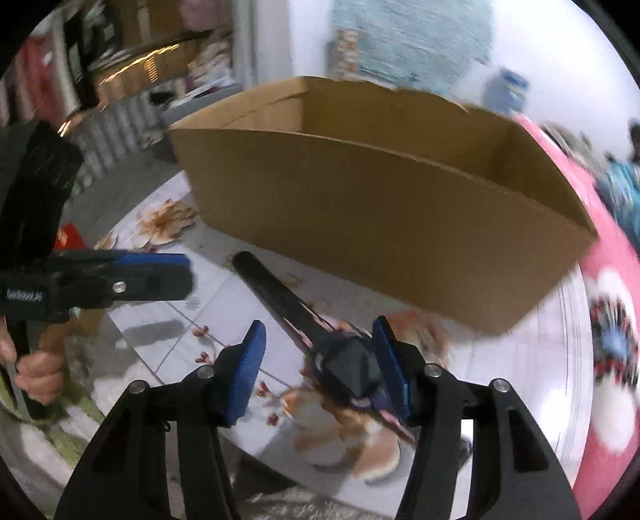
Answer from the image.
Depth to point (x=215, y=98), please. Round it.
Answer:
120 centimetres
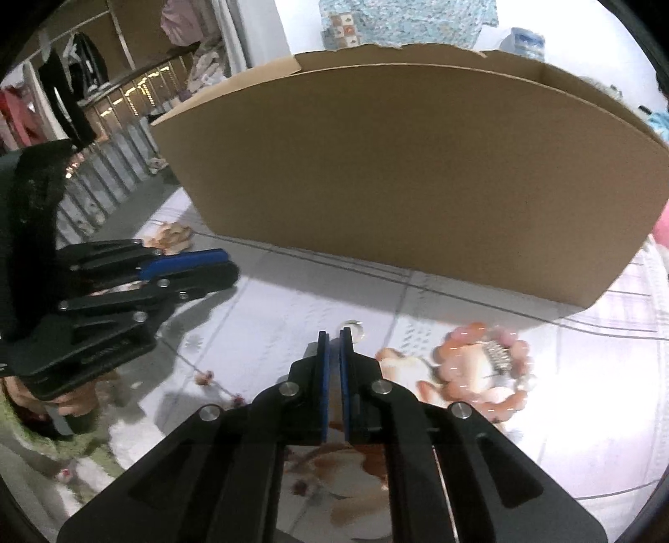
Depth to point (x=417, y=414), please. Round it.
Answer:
7 centimetres
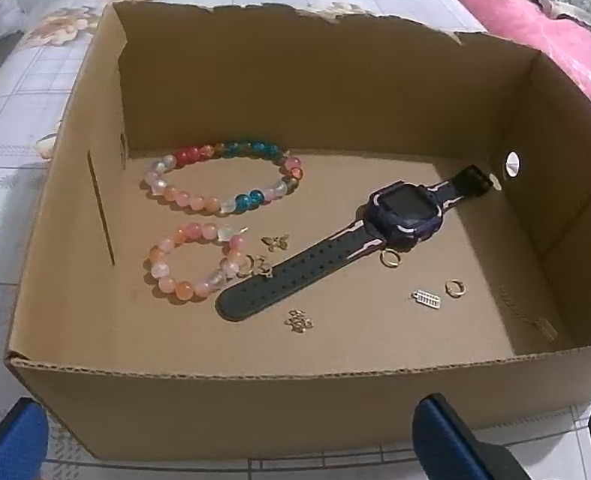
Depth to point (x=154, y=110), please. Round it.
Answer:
28 centimetres
